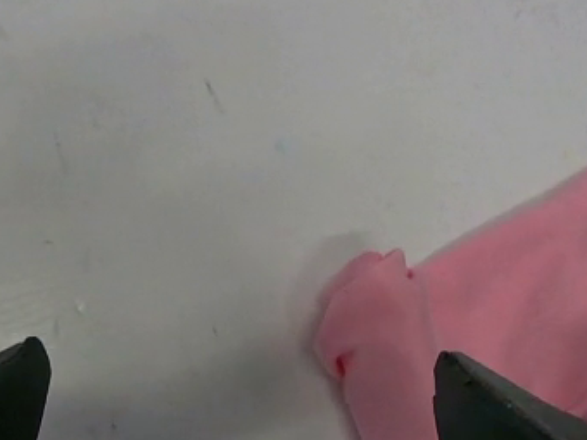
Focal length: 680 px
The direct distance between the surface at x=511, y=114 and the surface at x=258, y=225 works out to 14.0 cm.
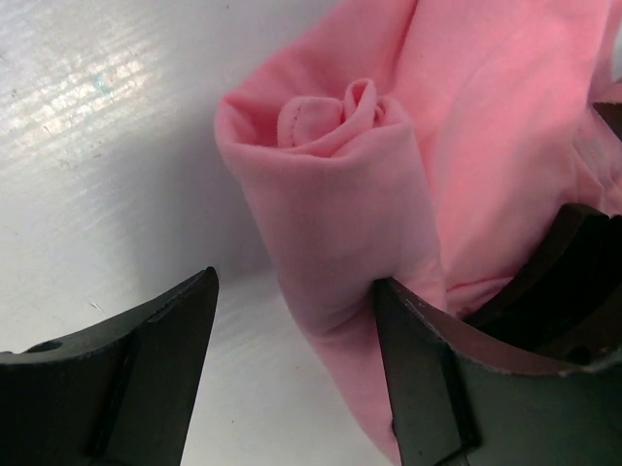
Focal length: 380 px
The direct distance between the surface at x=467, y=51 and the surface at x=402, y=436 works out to 13.2 cm.
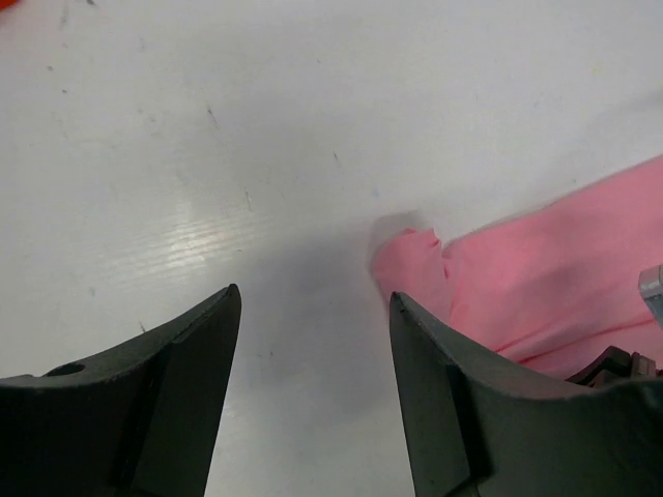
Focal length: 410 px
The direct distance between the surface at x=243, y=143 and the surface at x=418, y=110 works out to 12.4 cm.
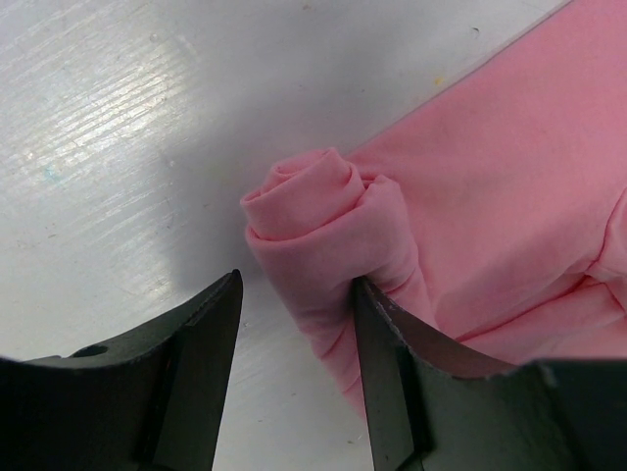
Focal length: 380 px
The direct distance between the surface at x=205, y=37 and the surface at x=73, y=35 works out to 4.0 cm.
